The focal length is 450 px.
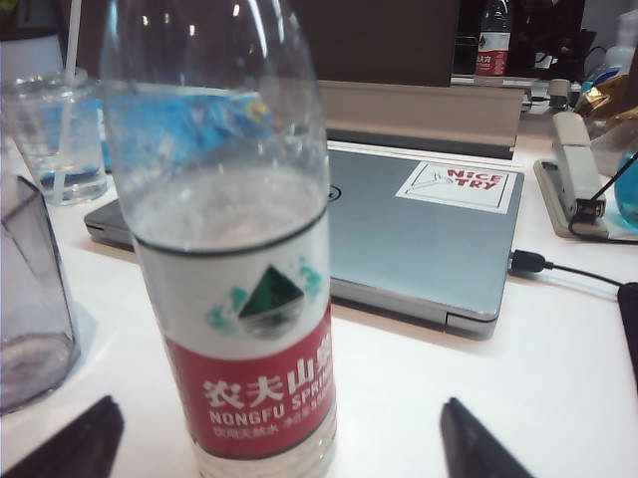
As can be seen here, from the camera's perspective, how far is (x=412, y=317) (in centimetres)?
28.2

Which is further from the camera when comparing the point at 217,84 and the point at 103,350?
the point at 103,350

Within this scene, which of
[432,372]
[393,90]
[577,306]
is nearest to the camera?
[432,372]

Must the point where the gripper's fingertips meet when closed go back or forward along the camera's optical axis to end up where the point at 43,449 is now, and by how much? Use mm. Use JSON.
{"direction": "back", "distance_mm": 18}

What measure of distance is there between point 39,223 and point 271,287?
0.486 ft

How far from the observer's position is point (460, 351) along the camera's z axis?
0.842ft

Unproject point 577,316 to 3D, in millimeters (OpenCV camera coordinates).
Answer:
(156, 49, 281)

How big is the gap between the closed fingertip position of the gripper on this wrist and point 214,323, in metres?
0.05

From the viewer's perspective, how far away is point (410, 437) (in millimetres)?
210

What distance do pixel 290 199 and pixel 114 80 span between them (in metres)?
0.05

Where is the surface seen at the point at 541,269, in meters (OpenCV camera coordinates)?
(0.148, 0.022, 0.310)

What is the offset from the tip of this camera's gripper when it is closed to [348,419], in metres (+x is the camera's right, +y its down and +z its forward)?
(0.020, 0.051, 0.123)

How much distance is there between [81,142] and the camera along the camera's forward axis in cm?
42.7

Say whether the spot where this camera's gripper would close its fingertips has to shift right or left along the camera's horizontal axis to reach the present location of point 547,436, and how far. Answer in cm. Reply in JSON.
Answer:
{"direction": "right", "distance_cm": 11.1}

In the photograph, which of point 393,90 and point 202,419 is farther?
point 393,90

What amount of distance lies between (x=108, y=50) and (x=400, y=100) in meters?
0.55

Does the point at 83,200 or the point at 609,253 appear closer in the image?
the point at 609,253

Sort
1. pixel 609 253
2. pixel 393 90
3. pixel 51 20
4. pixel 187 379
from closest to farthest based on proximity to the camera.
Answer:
pixel 187 379 → pixel 609 253 → pixel 393 90 → pixel 51 20

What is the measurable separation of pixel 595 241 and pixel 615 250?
16 millimetres

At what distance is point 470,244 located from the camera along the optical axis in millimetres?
317

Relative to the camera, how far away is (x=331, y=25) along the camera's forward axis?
0.65 meters

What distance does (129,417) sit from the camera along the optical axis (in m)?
0.22

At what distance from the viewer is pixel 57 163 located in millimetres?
416

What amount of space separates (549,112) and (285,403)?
0.58 m

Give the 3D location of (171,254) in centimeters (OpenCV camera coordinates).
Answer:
(-4.2, 0.5, 12.4)

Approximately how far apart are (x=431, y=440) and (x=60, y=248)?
318mm

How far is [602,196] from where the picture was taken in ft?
1.16
